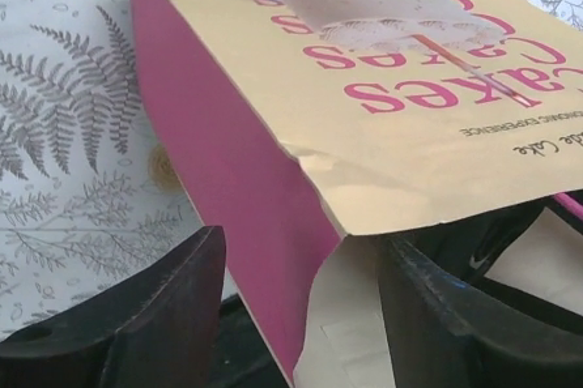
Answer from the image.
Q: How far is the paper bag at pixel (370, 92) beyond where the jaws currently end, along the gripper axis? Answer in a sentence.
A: The axial distance from the jaws to the paper bag at pixel (370, 92) is 5.2 centimeters.
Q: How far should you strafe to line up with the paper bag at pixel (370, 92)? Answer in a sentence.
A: The sideways correction needed to align the end effector with the paper bag at pixel (370, 92) is 2.4 centimeters right.
